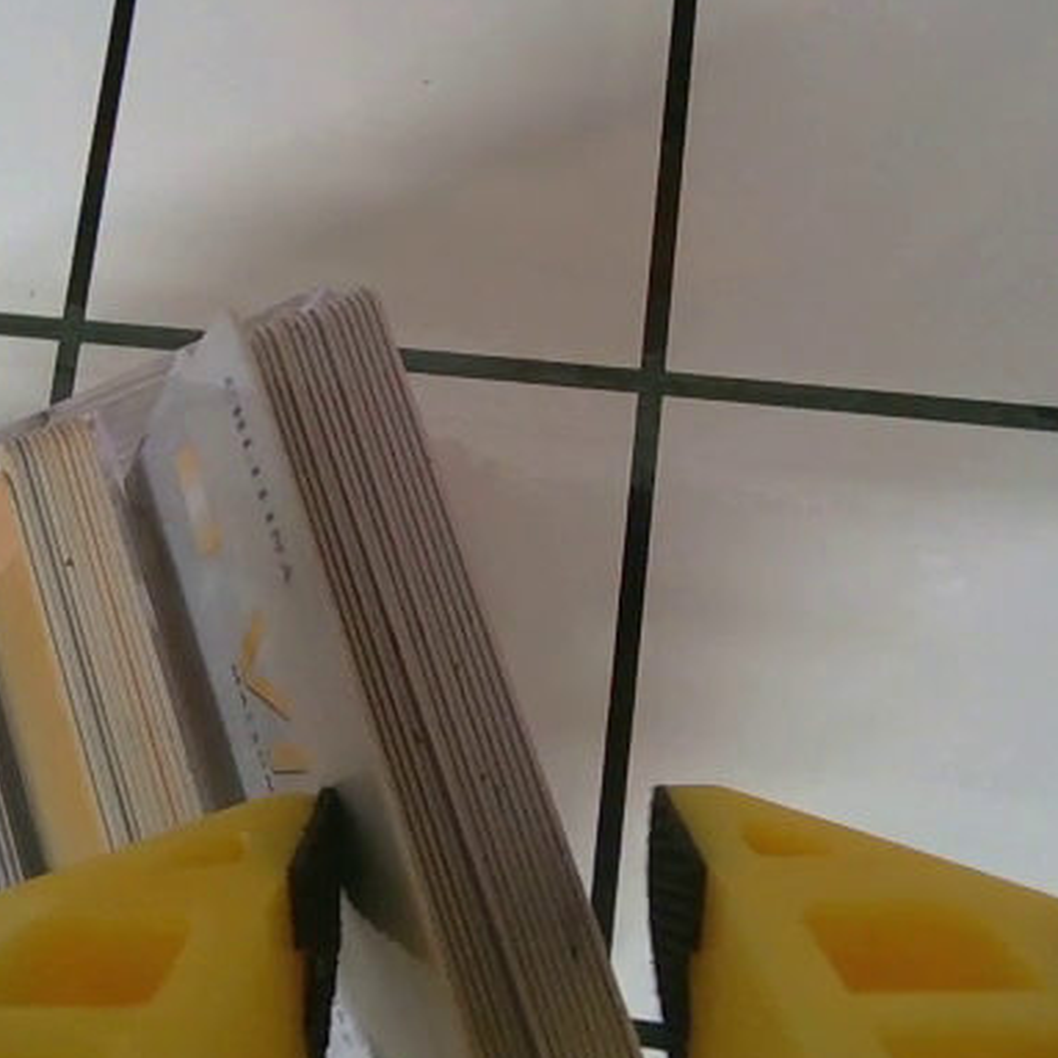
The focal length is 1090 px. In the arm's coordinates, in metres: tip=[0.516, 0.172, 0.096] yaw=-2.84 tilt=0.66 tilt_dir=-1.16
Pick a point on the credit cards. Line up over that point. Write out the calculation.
Credit cards: pixel (390, 598)
Spot straight below the gripper: (495, 848)
Offset right in the image ≈ -0.006 m
Offset up in the image ≈ 0.021 m
Image right, in the arm's axes = (cos(yaw), sin(yaw)) = (cos(-2.84), sin(-2.84)) = (-0.955, -0.297)
Image up, in the arm's axes = (-sin(yaw), cos(yaw)) = (0.297, -0.955)
Move = offset right * image right + offset up * image up = -0.006 * (-0.955, -0.297) + 0.021 * (0.297, -0.955) = (0.012, -0.018) m
Target = tip + move = (0.516, 0.172) + (0.012, -0.018) = (0.528, 0.154) m
Length of the move = sqrt(0.012^2 + (-0.018)^2) = 0.022 m
Lined up already (within 0.02 m)? 0.022 >= 0.02, so no
